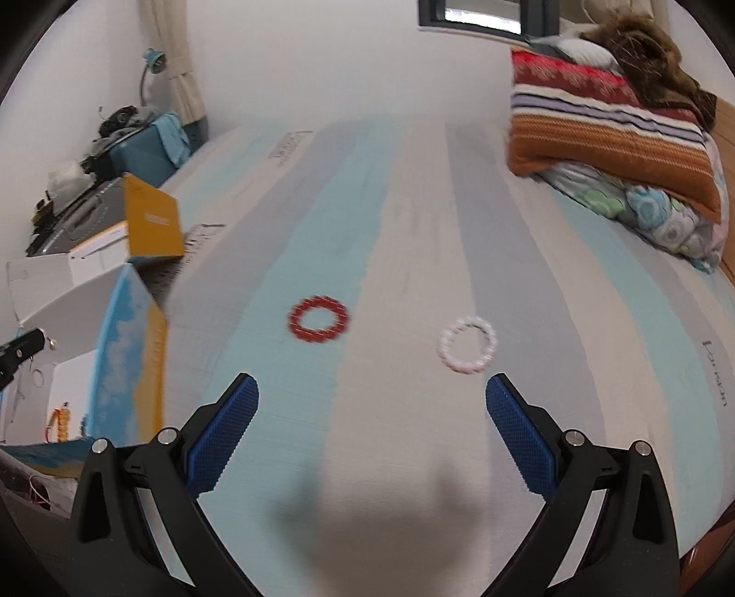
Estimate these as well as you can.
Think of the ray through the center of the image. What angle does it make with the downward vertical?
44 deg
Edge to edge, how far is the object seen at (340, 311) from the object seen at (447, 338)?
0.110 m
